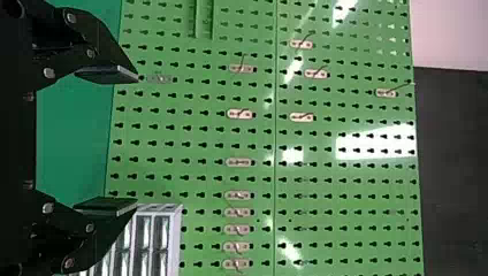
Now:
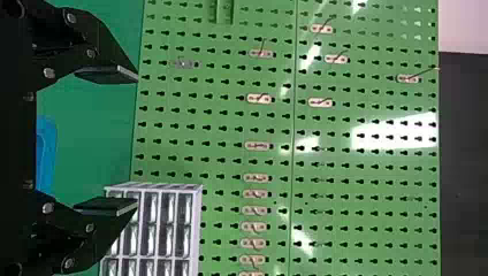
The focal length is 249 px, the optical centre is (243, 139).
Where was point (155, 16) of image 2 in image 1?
[132, 30]
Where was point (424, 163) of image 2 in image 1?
[404, 176]
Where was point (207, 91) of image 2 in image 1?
[186, 107]
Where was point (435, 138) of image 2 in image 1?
[414, 151]
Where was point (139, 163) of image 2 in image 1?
[114, 183]
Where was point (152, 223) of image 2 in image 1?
[126, 249]
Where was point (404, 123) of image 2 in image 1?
[384, 136]
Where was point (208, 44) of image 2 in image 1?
[187, 59]
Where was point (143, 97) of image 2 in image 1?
[119, 113]
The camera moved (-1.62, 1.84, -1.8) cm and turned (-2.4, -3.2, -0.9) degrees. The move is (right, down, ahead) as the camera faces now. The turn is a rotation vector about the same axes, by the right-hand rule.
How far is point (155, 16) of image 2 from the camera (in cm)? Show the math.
Match in image 1: (132, 30)
Lens distortion: small
Corrected for the turn = (132, 30) rotated by (2.4, 3.2, 0.9) degrees = (148, 18)
Disparity in x = 148 - 155 = -7 px, too small to triangulate
Estimated depth ≈ 79.0 cm
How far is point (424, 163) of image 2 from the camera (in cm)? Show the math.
Match in image 1: (404, 176)
Lens distortion: small
Corrected for the turn = (404, 176) rotated by (2.4, 3.2, 0.9) degrees = (423, 169)
Disparity in y = 169 - 163 = 6 px, too small to triangulate
Estimated depth ≈ 81.4 cm
